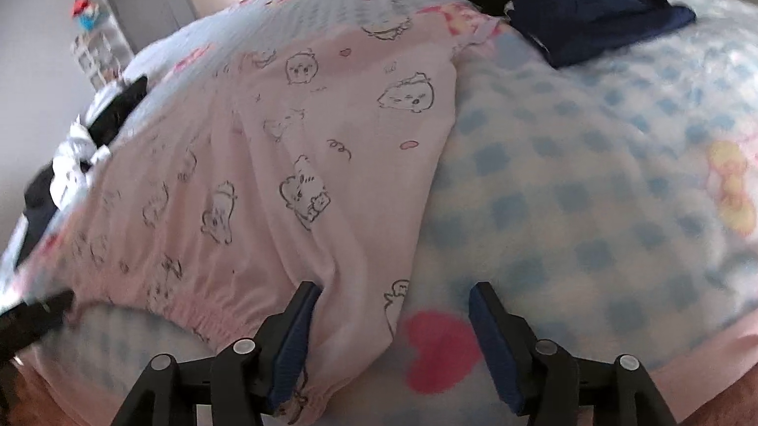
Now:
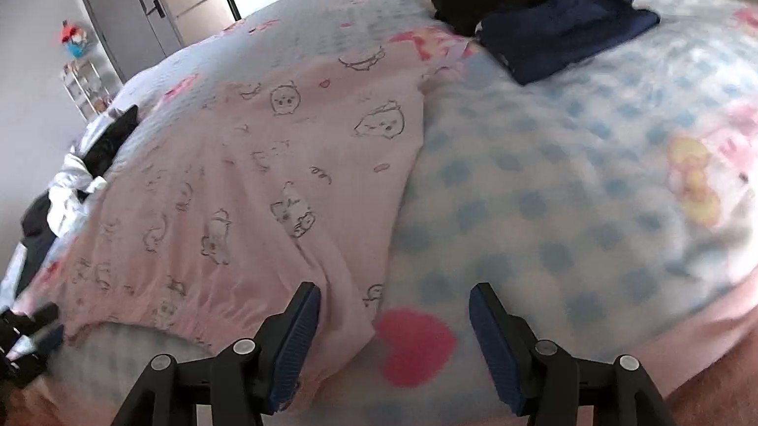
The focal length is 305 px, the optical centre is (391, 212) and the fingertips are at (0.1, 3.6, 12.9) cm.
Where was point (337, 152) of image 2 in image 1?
[359, 125]
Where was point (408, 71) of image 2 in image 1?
[437, 44]
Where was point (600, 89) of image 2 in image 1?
[638, 81]
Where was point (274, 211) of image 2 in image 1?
[284, 189]
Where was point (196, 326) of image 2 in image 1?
[193, 314]
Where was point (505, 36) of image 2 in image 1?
[538, 16]
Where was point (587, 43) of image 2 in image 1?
[623, 31]
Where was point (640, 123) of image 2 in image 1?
[680, 121]
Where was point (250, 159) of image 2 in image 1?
[261, 128]
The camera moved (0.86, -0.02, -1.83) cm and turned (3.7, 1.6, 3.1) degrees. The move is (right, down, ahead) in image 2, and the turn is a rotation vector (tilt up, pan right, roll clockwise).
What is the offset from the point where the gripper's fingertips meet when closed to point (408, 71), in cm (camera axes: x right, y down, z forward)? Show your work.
In image 1: (437, 44)
Lens distortion: too large to triangulate
Depth by eye ≈ 24.1 cm
Right of the camera ≈ 1.5 cm
Down from the camera ≈ -12.1 cm
From the fingertips = (right, down, depth) − fingertips = (1.5, -12.1, 24.1) − (0.1, 3.6, 12.9) = (1.4, -15.7, 11.2) cm
Would closing now pinch that exact spot? no
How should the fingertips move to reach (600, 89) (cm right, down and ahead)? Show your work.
In image 1: (638, 81)
Lens distortion: too large to triangulate
Depth by eye ≈ 17.4 cm
Right of the camera ≈ 15.6 cm
Down from the camera ≈ -9.2 cm
From the fingertips = (right, down, depth) − fingertips = (15.6, -9.2, 17.4) − (0.1, 3.6, 12.9) = (15.5, -12.8, 4.5) cm
Would closing now pinch that exact spot? no
